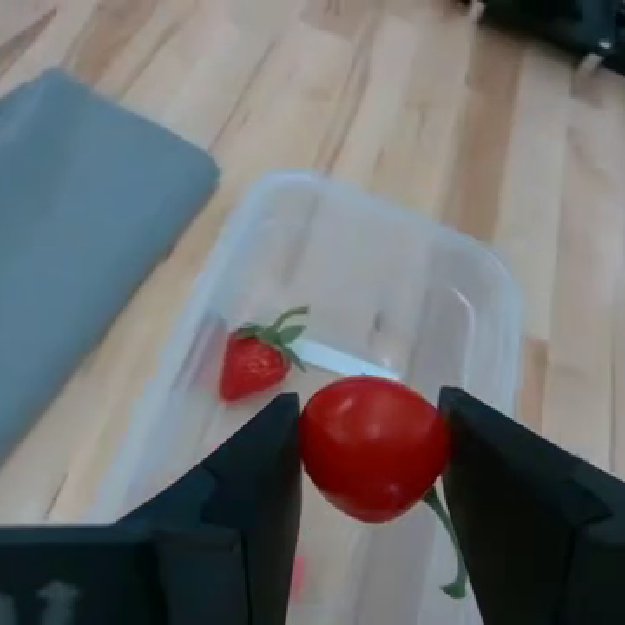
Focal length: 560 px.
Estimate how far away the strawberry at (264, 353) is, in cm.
24.9
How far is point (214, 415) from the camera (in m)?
0.26
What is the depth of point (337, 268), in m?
0.32
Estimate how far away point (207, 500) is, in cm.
6.4
